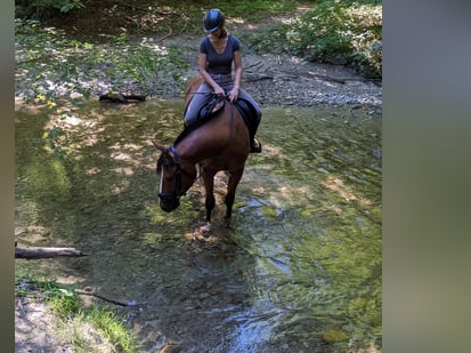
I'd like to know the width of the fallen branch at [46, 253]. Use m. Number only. 0.08
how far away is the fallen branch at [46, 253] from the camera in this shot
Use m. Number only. 4.76
